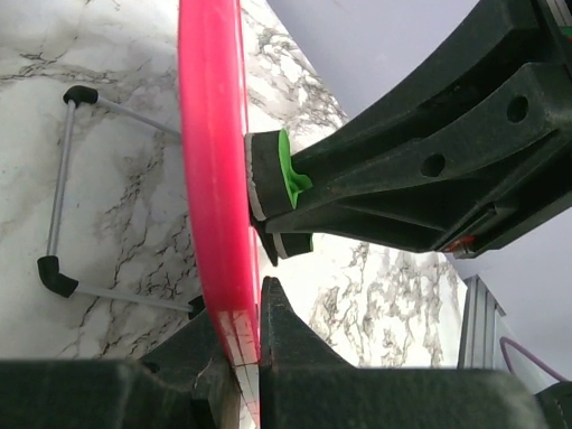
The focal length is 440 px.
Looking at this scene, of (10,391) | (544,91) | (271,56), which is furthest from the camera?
(271,56)

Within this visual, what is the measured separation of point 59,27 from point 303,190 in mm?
265

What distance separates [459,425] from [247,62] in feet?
1.752

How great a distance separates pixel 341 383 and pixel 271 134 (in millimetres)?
155

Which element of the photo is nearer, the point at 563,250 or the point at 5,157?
the point at 5,157

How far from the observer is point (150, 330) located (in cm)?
26.9

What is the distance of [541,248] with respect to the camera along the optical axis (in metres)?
0.685

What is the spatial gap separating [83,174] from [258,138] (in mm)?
162

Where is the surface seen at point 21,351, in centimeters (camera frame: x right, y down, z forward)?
(-13.2, 6.8, 21.1)

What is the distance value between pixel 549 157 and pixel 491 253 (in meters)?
0.638

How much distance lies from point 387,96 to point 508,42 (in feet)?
0.155

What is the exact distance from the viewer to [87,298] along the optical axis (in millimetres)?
249

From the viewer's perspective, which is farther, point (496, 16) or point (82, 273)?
point (82, 273)

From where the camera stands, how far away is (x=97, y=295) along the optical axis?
0.834ft

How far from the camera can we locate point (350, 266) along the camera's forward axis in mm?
481

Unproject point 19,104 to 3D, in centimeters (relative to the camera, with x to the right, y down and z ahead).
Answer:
(-17.0, -7.0, 27.6)

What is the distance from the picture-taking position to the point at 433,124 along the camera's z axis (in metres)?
0.178

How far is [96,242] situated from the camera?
0.270 metres

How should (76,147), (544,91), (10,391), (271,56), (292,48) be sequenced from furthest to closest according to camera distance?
(292,48)
(271,56)
(76,147)
(544,91)
(10,391)

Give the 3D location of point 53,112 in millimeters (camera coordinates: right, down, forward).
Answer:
(-157, -68, 291)

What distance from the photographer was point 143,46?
1.291ft

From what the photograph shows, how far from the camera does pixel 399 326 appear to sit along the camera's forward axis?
19.58 inches

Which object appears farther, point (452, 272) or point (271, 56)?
point (452, 272)
